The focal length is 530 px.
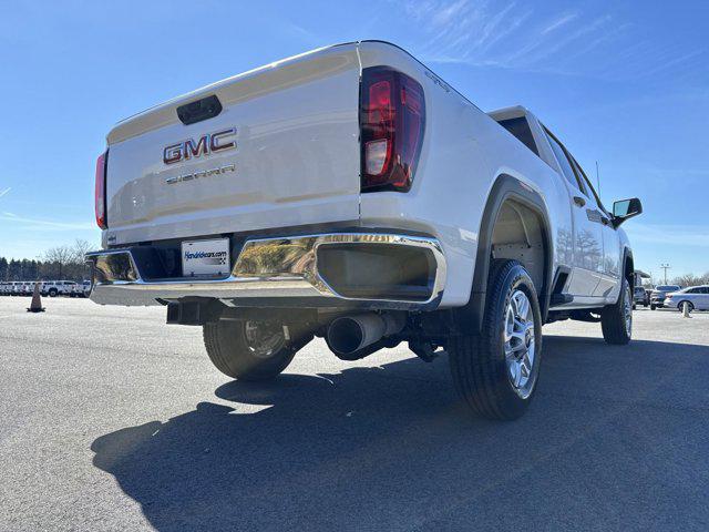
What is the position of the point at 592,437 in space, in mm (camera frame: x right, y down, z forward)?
(1265, 911, 2832)

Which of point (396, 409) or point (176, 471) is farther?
point (396, 409)

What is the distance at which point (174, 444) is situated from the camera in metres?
2.76

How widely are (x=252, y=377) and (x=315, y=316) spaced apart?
5.55 feet

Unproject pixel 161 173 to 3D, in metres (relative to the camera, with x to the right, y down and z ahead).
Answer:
(-1.10, -0.53, 3.04)

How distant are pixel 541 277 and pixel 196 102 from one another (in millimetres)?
2745

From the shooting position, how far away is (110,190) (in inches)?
133

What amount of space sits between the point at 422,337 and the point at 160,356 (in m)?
3.86

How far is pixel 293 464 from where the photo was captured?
96.6 inches

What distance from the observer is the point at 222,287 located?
2.55 m

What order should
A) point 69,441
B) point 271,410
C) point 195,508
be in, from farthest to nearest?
point 271,410 → point 69,441 → point 195,508

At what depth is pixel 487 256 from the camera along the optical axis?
2.78m

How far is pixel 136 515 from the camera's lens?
1.94 metres

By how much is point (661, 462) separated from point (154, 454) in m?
2.42

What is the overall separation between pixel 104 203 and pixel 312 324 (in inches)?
61.7

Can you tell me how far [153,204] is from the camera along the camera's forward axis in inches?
121

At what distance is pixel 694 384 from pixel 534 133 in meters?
2.44

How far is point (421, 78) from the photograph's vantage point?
244 cm

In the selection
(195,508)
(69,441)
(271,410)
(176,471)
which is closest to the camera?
(195,508)

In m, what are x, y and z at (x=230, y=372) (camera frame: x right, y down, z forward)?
(-0.99, 0.86, 4.27)

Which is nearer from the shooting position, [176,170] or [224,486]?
[224,486]

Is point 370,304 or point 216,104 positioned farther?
point 216,104

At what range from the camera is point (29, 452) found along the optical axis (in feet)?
8.64
